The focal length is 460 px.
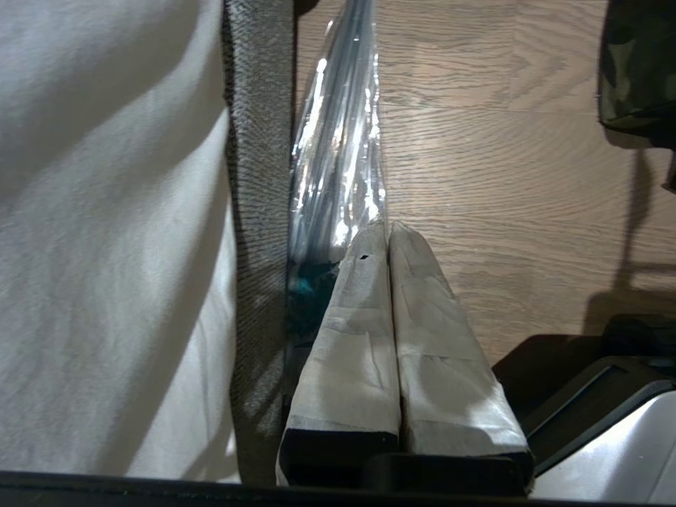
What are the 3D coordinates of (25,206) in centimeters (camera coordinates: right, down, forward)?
(-7.4, -1.1, 10.9)

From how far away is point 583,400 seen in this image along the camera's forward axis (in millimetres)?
359

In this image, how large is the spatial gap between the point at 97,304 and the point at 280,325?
29.7 cm

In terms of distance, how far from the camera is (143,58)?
6.01 inches

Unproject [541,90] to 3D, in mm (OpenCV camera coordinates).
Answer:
(246, -197, 552)

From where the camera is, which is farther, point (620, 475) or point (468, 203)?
point (468, 203)

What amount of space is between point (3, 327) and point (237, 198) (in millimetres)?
178

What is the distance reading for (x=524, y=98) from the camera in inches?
21.80

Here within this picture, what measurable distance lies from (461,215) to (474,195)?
0.096ft

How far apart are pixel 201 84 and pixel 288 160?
0.237 metres

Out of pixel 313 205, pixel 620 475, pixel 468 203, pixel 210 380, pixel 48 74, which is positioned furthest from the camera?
pixel 468 203

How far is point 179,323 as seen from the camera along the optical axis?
0.188 meters

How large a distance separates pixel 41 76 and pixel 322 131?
43.6 centimetres

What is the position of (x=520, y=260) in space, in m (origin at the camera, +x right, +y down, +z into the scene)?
(0.229, 0.009, 0.572)

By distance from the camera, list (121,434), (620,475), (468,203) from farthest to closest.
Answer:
(468,203)
(620,475)
(121,434)

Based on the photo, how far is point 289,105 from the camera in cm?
44.2

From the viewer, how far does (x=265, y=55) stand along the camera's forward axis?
31.8cm

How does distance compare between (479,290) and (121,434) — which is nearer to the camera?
(121,434)

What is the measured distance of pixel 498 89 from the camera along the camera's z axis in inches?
21.80

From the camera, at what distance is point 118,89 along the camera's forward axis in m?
0.141

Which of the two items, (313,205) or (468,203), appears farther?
(468,203)

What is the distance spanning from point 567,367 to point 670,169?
27.5 centimetres

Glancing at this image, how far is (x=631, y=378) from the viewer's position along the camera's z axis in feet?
1.088
